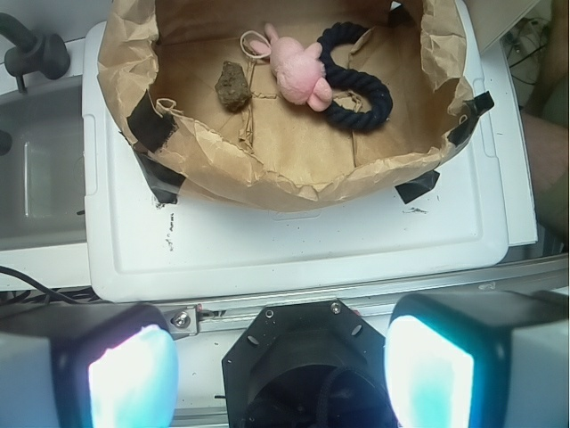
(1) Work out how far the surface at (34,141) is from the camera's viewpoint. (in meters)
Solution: The surface at (34,141) sits about 0.353 m away.
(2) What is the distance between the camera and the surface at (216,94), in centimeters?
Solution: 28.5 cm.
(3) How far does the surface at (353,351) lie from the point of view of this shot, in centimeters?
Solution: I'd estimate 22.6 cm.
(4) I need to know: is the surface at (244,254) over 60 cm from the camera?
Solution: no
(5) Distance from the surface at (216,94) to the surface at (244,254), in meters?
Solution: Roughly 0.159 m.
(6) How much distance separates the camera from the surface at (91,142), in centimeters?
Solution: It's about 28.5 cm away.
